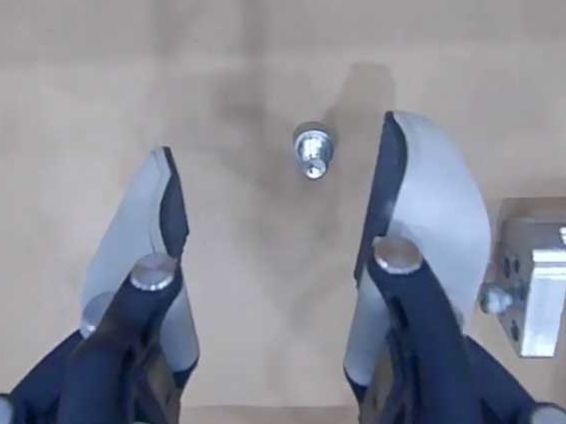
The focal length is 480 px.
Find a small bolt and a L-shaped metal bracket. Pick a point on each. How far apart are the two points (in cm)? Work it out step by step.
Small bolt: pixel (313, 152), depth ≈ 14.4 cm
L-shaped metal bracket: pixel (543, 278), depth ≈ 13.4 cm
Difference across the image ≈ 7.2 cm
Depth difference = 14.4 − 13.4 = 1.0 cm
Straight-line distance = √(difference across the image² + depth difference²) = √(7.2² + 1.0²) = 7.3 cm
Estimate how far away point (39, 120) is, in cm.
15.0
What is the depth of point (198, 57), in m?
0.140
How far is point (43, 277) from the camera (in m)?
0.171
